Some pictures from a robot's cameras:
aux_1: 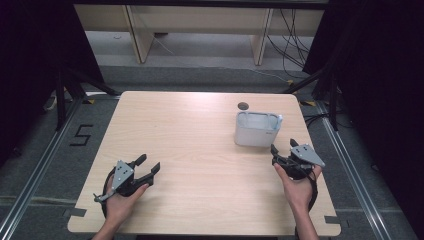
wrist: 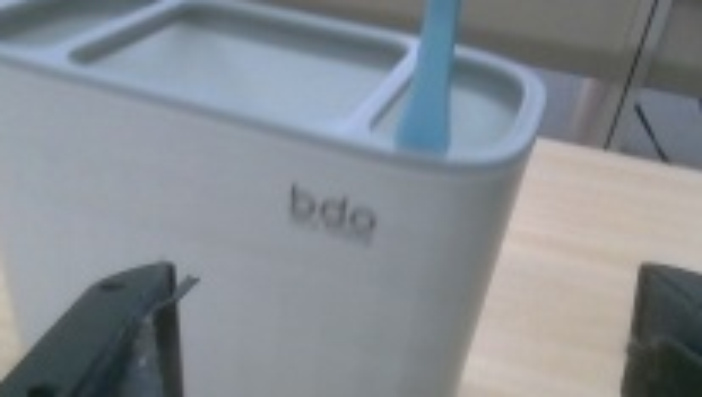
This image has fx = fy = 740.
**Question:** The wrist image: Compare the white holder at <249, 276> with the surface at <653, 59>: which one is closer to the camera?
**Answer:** the white holder at <249, 276>

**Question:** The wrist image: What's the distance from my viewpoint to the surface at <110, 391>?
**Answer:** 7.4 cm

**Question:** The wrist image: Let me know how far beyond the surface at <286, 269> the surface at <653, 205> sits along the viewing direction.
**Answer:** 21.9 cm

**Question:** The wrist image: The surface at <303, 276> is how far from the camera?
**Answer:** 18.0 cm

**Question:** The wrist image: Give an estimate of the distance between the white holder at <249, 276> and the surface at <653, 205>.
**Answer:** 28.5 cm

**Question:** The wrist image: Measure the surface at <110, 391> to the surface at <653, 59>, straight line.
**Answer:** 155.9 cm

